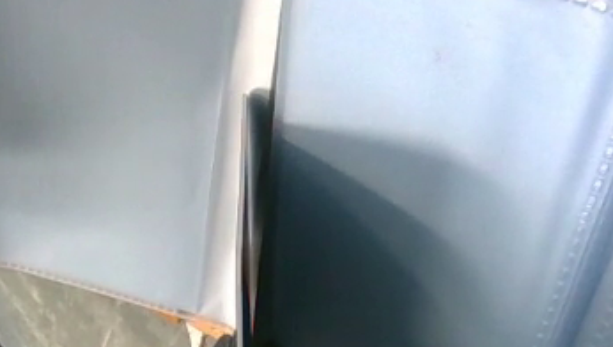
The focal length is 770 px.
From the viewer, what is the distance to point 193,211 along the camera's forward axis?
152 mm

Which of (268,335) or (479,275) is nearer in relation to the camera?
(479,275)

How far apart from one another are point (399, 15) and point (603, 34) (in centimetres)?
2.7

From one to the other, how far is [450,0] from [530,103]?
0.055 feet

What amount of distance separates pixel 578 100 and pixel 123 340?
168 millimetres

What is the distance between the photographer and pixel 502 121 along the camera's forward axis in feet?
0.327

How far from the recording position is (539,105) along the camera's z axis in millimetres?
96

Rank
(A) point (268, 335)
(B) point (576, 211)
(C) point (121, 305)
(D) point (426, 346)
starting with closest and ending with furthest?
(B) point (576, 211) < (D) point (426, 346) < (A) point (268, 335) < (C) point (121, 305)

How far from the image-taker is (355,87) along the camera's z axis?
4.50 inches

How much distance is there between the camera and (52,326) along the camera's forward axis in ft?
0.857

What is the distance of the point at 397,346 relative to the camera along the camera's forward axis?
121 mm

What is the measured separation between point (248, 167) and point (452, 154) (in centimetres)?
3.9

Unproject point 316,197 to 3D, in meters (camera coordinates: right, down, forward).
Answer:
(0.001, 0.004, 0.125)

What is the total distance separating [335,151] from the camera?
0.120 m

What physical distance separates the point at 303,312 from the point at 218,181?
0.031m

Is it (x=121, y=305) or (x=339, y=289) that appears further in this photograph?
(x=121, y=305)

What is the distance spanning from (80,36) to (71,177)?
3.1cm

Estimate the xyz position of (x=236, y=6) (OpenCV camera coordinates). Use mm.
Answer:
(-12, -27, 130)

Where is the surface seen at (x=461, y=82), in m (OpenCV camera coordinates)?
(0.020, -0.012, 0.103)

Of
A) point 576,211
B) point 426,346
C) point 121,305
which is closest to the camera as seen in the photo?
point 576,211

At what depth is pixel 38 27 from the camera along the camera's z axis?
5.40 inches

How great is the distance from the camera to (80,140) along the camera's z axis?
0.149m

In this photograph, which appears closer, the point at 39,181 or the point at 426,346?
the point at 426,346
